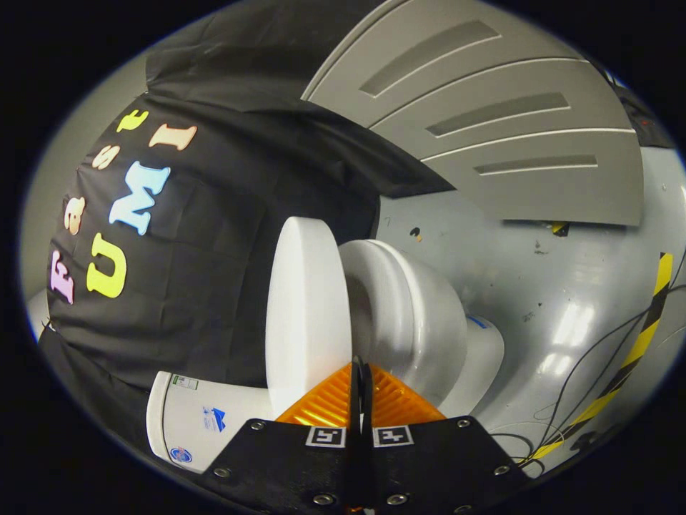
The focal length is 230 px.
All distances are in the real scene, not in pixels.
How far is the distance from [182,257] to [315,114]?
0.82 meters

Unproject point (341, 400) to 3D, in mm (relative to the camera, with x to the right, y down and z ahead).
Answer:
(-3, 81, 96)

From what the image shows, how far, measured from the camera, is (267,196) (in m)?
0.92

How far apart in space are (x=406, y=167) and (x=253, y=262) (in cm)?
71.6

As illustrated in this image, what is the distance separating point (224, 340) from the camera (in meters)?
0.84

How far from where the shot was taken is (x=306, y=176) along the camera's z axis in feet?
3.18

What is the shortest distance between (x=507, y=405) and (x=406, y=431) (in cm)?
35.1

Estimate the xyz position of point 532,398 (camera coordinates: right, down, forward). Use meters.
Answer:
(0.280, 0.245, 0.198)

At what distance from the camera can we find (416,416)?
7.7cm

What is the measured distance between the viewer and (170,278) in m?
0.79

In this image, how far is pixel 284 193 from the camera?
0.94m

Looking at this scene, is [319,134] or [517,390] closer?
[517,390]

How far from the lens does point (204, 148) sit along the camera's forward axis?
820mm

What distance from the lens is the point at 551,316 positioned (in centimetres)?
23.6

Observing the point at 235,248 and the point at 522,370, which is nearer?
the point at 522,370

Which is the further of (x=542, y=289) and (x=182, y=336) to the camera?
(x=182, y=336)

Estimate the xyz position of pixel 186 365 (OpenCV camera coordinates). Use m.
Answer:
(-0.721, 0.534, 0.771)

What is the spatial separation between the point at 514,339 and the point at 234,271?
0.93 meters

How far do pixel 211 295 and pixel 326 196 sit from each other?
2.232 feet

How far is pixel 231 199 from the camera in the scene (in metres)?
0.87

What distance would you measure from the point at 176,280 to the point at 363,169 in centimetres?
92.7
